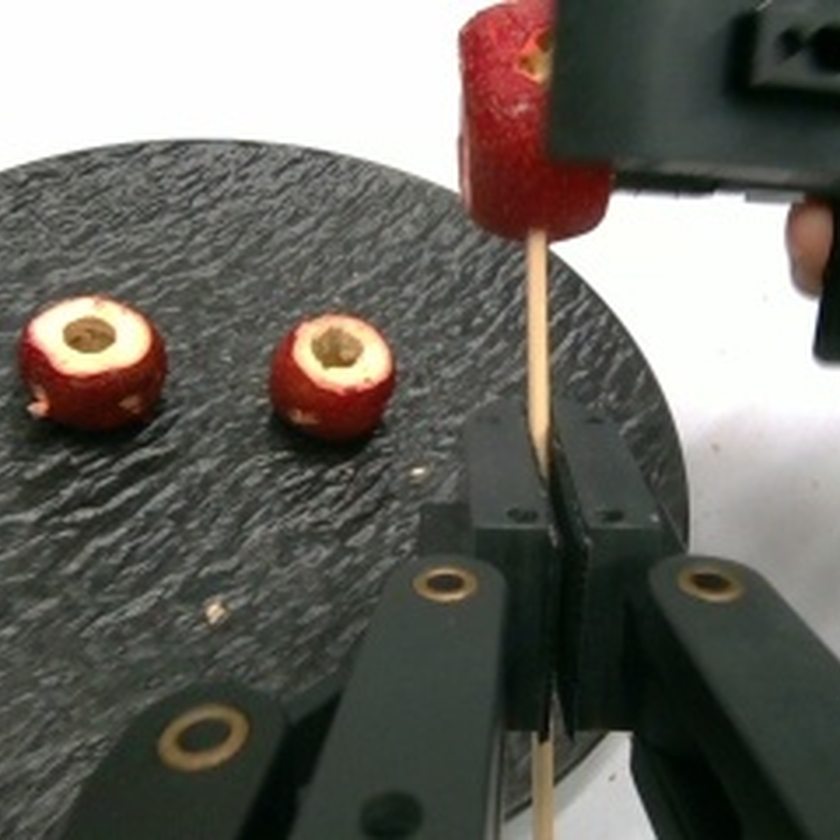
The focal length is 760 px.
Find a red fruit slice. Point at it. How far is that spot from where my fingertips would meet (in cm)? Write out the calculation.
Where the fingertips would meet: at (520, 470), depth: about 11.4 cm
Red fruit slice: at (334, 372), depth: about 17.9 cm
Forward = object depth - fingertip depth = 17.9 - 11.4 = 6.5 cm
Right of the fingertips: about -3.8 cm
Down from the fingertips: about -1.9 cm
Distance = sqrt(forward^2 + right^2 + down^2) = sqrt(6.5^2 + (-3.8)^2 + (-1.9)^2) = 7.8 cm
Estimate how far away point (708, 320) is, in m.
0.273
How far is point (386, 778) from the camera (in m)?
0.050
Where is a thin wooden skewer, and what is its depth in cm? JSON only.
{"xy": [540, 390], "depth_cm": 9.8}
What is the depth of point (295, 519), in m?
0.174
